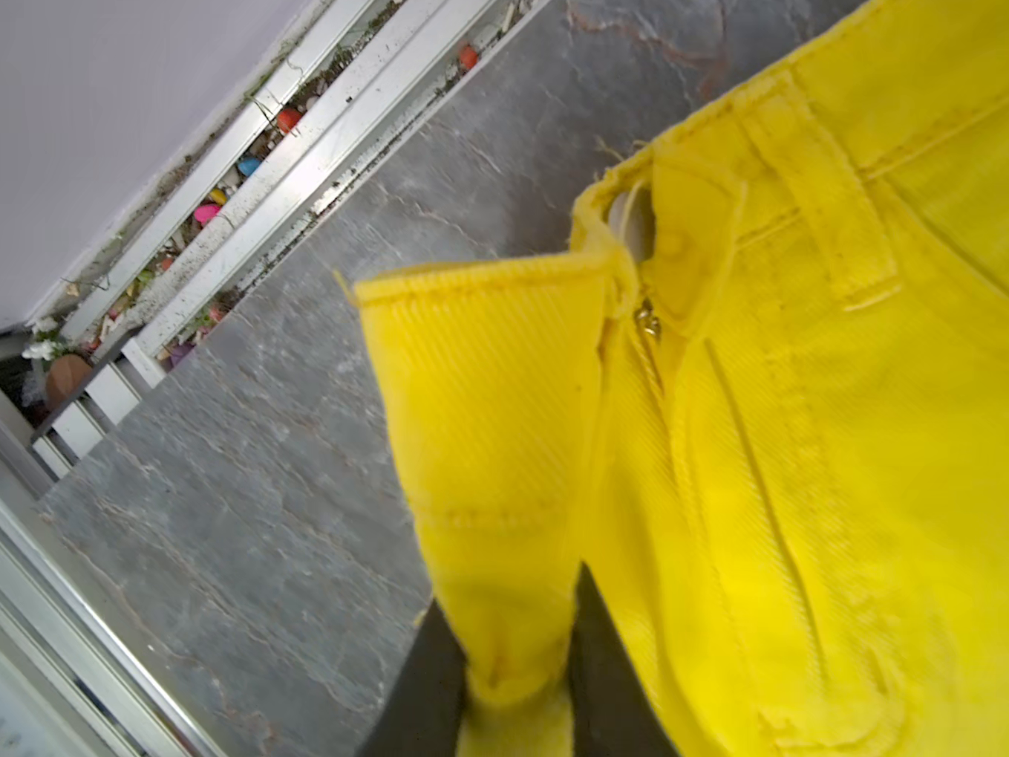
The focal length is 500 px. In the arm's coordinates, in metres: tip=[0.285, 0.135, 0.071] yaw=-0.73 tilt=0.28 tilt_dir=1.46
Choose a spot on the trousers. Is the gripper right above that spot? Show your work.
Trousers: pixel (850, 426)
Where the gripper would land: (527, 461)
Gap right in the image ≈ 0.078 m
Gap up in the image ≈ 0.016 m
Image right, in the arm's axes = (cos(yaw), sin(yaw)) = (cos(-0.73), sin(-0.73)) = (0.745, -0.667)
Image up, in the arm's axes = (-sin(yaw), cos(yaw)) = (0.667, 0.745)
Move = gap right × image right + gap up × image up = 0.078 × (0.745, -0.667) + 0.016 × (0.667, 0.745) = (0.069, -0.040) m
New position = tip + move = (0.285, 0.135) + (0.069, -0.040) = (0.354, 0.095) m
Distance to move = √(0.069² + (-0.040)²) = 0.080 m
Lined up (within 0.02 m)? 0.080 ≥ 0.02, so no
